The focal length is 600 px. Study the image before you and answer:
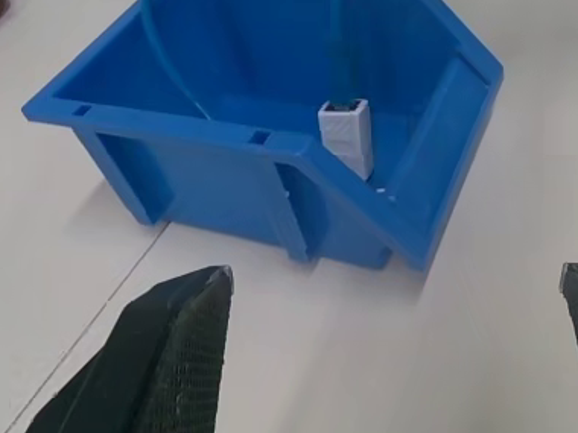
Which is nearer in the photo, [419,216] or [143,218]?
[419,216]

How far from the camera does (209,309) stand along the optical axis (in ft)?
0.296

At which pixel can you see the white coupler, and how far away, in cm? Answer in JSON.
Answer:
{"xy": [349, 134], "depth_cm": 28.8}

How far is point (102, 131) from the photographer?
26.7 cm

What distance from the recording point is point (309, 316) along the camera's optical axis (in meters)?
0.255

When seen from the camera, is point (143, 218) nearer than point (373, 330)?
No

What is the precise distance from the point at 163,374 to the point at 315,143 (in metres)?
0.152

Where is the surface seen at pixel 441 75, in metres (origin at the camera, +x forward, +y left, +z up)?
(0.291, -0.075, 0.070)

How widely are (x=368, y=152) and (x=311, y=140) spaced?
9.3 cm

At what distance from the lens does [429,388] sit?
0.719ft

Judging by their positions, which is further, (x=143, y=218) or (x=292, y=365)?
(x=143, y=218)

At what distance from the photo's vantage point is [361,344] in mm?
239

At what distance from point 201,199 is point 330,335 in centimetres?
9.0

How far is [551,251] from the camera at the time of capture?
0.800 feet

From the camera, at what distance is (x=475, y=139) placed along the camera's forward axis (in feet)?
0.883

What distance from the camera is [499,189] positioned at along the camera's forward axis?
273 mm

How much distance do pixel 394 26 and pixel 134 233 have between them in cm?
16.8

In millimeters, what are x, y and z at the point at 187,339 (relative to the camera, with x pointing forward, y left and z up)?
(80, 13, -16)
